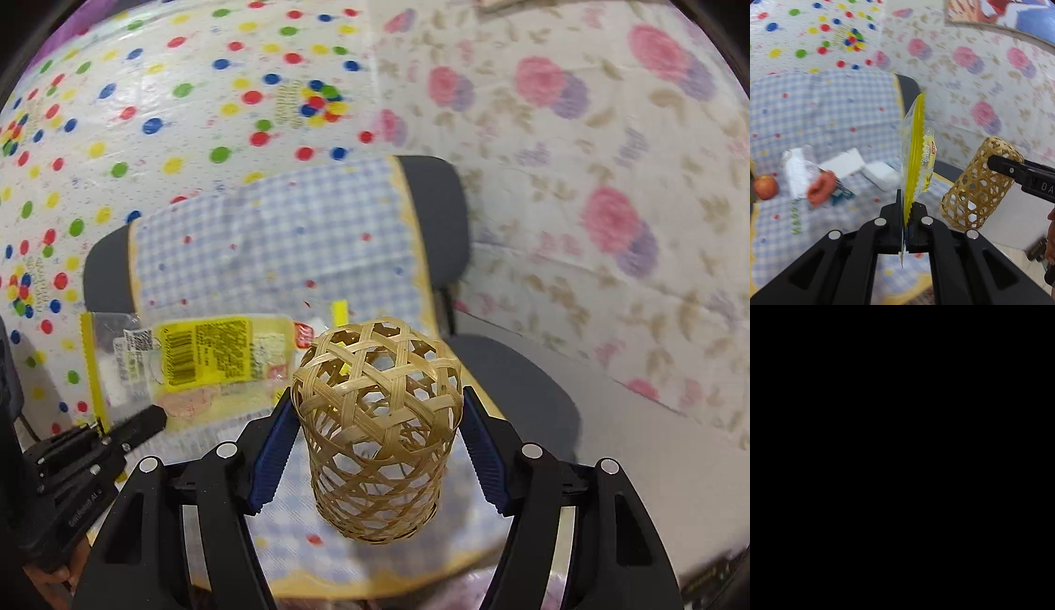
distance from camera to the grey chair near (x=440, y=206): 50.7 centimetres
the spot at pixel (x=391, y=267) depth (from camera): 51.9 centimetres
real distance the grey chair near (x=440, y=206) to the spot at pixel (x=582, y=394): 47.2 centimetres
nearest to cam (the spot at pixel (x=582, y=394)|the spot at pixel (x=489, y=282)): the spot at pixel (x=582, y=394)
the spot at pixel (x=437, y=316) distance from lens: 57.0 centimetres
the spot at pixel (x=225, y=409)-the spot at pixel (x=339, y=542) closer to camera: the spot at pixel (x=225, y=409)
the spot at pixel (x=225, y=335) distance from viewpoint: 17.6 centimetres
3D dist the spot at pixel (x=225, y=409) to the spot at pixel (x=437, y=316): 45.8 centimetres
